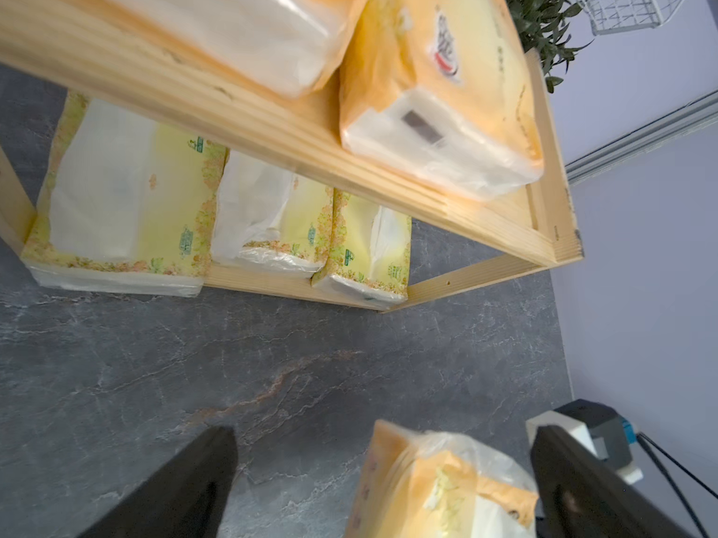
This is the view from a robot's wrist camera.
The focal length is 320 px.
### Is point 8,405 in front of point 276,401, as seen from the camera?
yes

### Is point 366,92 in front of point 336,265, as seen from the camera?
yes

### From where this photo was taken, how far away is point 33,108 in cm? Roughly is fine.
about 25 centimeters

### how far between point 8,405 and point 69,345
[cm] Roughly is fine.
about 4 centimeters

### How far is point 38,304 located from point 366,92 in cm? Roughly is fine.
about 26 centimeters

